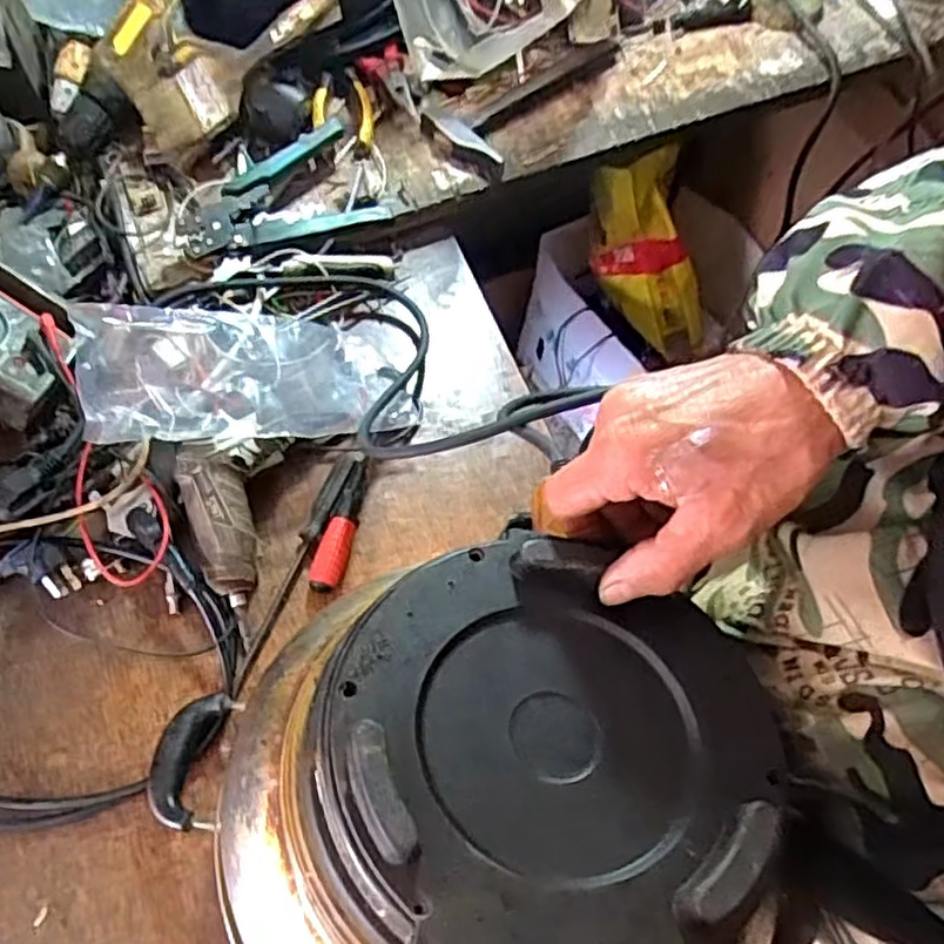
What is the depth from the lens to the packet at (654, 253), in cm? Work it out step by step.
Edges: (635, 157), (666, 364)
Physical span across the line of sight ≈ 35.6 cm
Span in the image = √((666 - 635)² + (364 - 157)²) = 209 px
Focal length ≈ 770 px
Depth = focal length · physical span / span in the image = 770 · 35.6 / 209 = 131.2 cm
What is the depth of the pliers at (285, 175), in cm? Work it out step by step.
Edges: (178, 222), (384, 170)
Physical span across the line of sight ≈ 18.9 cm
Span in the image = √((384 - 178)² + (222 - 170)²) = 212 px
Depth = focal length · physical span / span in the image = 770 · 18.9 / 212 = 68.6 cm
